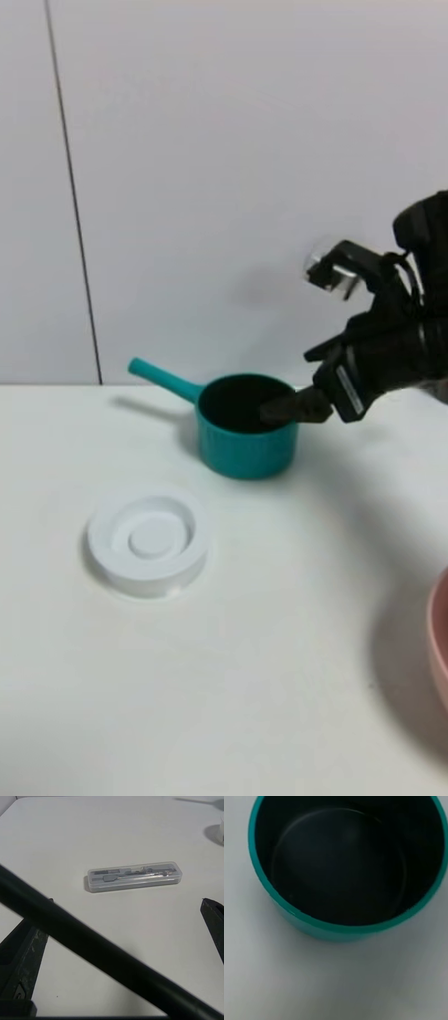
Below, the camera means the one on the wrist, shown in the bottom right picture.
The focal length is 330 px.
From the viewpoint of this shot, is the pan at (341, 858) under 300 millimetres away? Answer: Yes.
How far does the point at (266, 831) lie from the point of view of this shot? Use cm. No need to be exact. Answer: 21 centimetres.
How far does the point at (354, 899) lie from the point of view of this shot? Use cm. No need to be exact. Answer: 25 centimetres.
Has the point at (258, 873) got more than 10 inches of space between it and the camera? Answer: No.
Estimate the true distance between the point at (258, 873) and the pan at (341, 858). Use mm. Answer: 94 millimetres.
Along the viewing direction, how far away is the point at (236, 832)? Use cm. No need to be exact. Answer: 25 centimetres.
